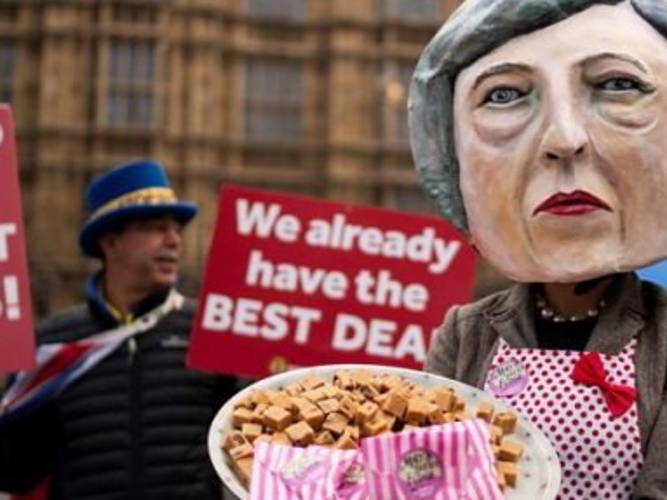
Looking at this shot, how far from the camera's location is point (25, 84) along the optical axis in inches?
683

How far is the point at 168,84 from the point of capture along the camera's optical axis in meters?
17.2

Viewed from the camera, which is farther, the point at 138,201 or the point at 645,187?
the point at 138,201

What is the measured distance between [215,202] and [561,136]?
53.7 ft

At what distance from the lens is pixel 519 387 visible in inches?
54.6

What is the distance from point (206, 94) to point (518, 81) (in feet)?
54.3

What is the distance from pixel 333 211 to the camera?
4.10m

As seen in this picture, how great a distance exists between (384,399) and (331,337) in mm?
2721

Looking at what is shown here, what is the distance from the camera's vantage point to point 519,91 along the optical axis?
1440 millimetres

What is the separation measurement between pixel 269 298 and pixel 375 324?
479 mm

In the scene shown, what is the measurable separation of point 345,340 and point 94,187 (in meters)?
1.34

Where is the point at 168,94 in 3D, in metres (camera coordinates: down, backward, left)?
(-2.87, -17.14, 3.06)

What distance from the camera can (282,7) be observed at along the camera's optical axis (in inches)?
710

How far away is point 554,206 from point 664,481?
0.43 m

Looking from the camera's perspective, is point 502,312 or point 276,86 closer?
point 502,312

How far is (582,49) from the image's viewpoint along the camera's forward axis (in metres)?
1.39

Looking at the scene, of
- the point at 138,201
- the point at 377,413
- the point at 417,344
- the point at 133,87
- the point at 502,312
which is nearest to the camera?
the point at 377,413

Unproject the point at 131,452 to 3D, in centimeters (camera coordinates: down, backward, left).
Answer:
(61, -282, 61)

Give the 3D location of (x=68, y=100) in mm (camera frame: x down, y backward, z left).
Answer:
(-2753, -17091, 4857)

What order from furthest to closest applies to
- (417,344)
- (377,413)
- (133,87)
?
(133,87) > (417,344) > (377,413)

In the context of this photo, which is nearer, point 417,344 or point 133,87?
point 417,344

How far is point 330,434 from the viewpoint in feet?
4.16

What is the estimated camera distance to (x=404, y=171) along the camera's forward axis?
57.8 feet
